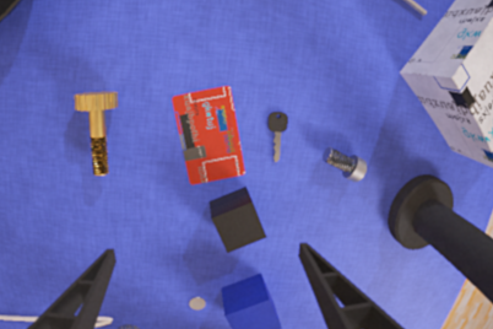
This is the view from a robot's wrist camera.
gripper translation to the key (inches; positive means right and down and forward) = [+3, +0, +7]
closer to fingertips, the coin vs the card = card
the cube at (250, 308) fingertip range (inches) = 8
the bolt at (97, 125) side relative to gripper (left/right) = left
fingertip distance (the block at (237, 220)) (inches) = 6
